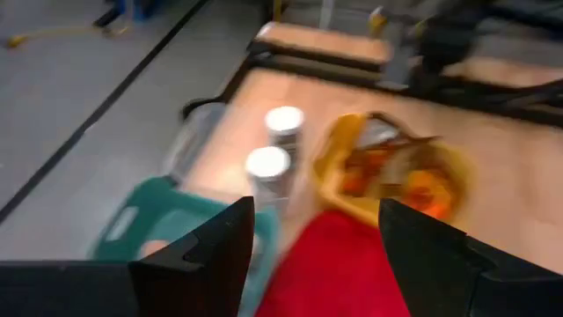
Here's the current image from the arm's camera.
Operator: Please report the distance between the lens and pixel x=522, y=155. Reply in plain English.
Robot: Its depth is about 0.471 m.
Operator: Give me the direct distance from pixel x=40, y=298 to pixel x=297, y=233. Reply in plain English.
Robot: About 0.393 m apart.
Operator: Which is closer to the camera if you compare pixel x=453, y=269 and pixel x=297, y=233? Reply in plain English.
Robot: Pixel x=453, y=269 is in front.
